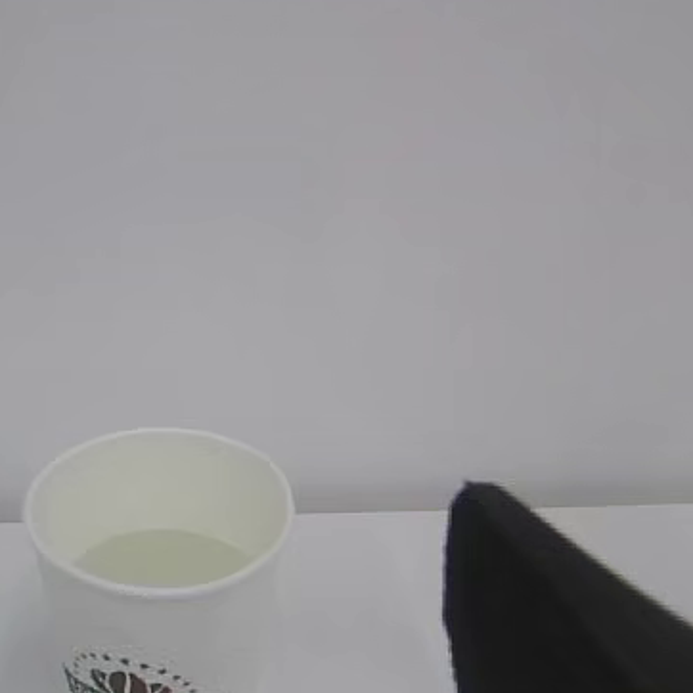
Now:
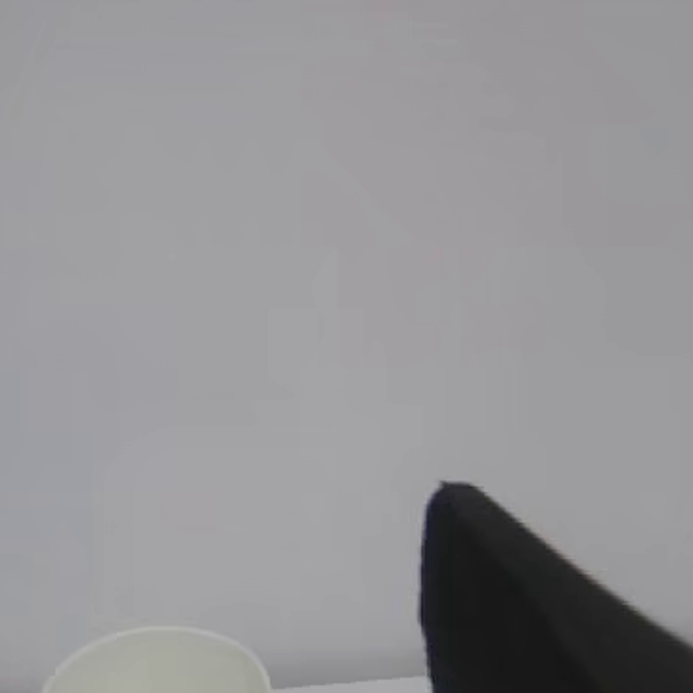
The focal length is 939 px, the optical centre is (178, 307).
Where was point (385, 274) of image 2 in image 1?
[459, 51]
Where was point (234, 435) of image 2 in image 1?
[264, 236]
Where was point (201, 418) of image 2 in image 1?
[228, 214]
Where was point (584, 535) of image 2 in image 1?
[644, 373]
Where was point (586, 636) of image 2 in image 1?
on the gripper
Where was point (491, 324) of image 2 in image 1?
[575, 121]
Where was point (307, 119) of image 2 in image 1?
out of view
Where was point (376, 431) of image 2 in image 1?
[425, 242]
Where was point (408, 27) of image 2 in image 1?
out of view
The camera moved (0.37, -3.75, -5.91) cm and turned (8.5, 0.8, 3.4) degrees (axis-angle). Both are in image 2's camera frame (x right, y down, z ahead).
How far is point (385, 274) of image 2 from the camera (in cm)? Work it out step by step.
In image 1: (459, 51)
Lens distortion: small
Without the rotation = (459, 51) rotated by (-8.5, -0.8, -3.4) degrees = (426, 181)
Parallax in y = 181 - 274 = -93 px
Pixels from centre = 181 - 307 = -126 px
Depth = (focal length * move down - pixels from centre * move ahead) / parallax = (939 * (-3.75) - (-126) * (-5.91)) / (-93) = (-3521.25 - 744.66) / (-93) = -4265.91 / (-93) = 45.9 cm
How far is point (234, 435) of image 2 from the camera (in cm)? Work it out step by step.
In image 1: (264, 236)
Lens distortion: small
Without the rotation = (264, 236) rotated by (-8.5, -0.8, -3.4) degrees = (251, 371)
Parallax in y = 371 - 435 = -64 px
Pixels from centre = 371 - 307 = 64 px
Depth = (focal length * move down - pixels from centre * move ahead) / parallax = (939 * (-3.75) - 64 * (-5.91)) / (-64) = (-3521.25 - (-378.24)) / (-64) = -3143.01 / (-64) = 49.1 cm
